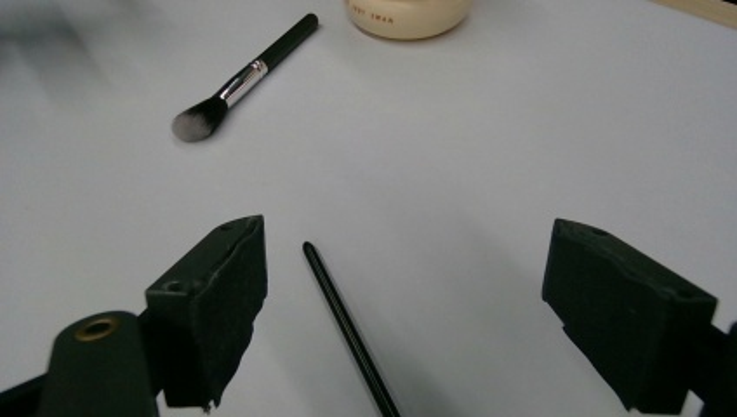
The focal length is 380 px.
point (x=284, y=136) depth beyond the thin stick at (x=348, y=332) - 0.08 m.
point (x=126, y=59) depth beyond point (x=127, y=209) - 0.09 m.
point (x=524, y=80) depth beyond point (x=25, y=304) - 0.07 m.
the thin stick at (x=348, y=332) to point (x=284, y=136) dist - 0.13 m.
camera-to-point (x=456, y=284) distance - 0.17 m.
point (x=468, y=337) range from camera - 0.16 m.
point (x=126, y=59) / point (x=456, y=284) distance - 0.31 m.
